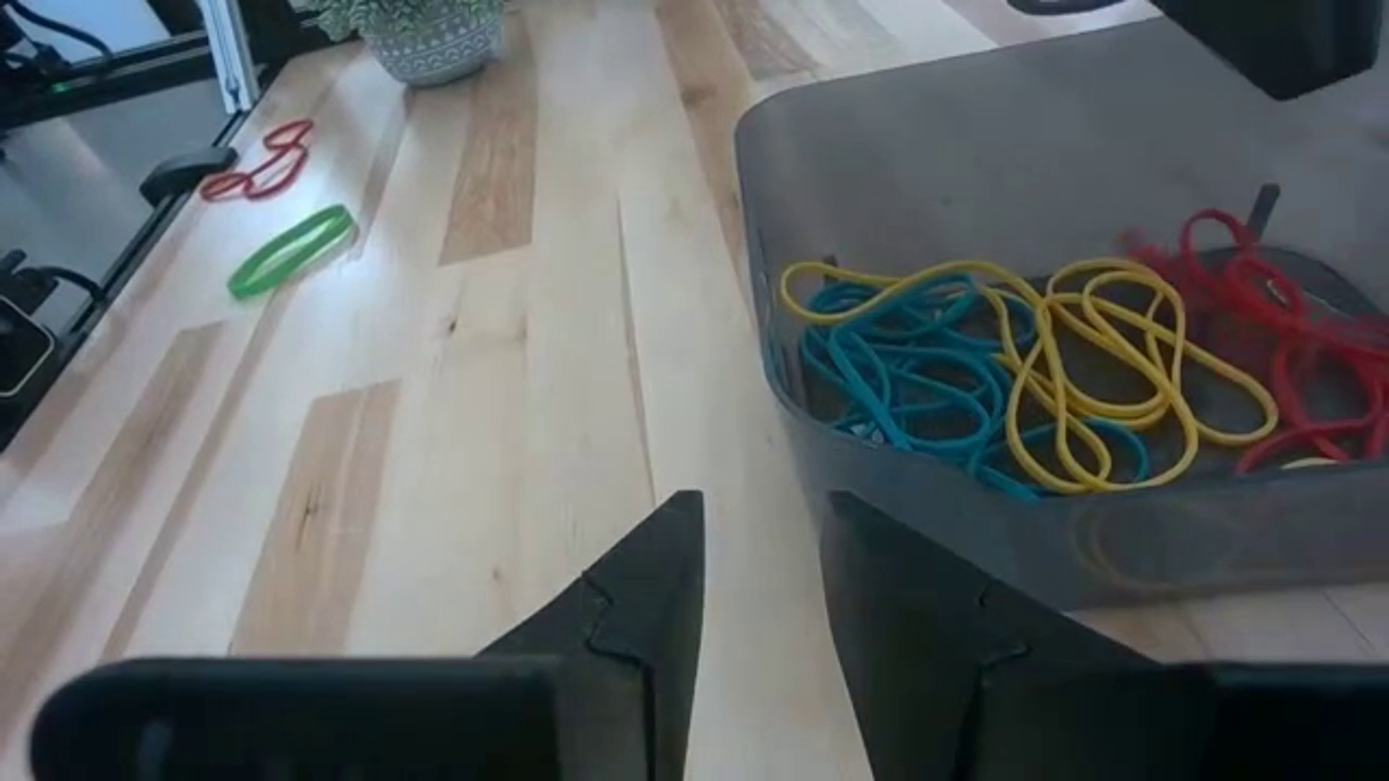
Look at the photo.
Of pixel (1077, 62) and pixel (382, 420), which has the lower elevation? pixel (382, 420)
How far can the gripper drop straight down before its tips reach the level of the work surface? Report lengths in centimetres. 8.5
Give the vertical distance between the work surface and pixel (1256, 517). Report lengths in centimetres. 4.2
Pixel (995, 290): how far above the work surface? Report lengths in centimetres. 2.1
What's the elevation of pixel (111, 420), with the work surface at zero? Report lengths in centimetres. 0.0
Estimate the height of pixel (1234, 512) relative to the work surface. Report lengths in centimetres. 4.5
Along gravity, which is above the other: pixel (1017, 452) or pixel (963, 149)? pixel (963, 149)
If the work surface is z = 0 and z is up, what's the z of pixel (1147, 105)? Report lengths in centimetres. 6.9
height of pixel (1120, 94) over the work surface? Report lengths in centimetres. 7.3
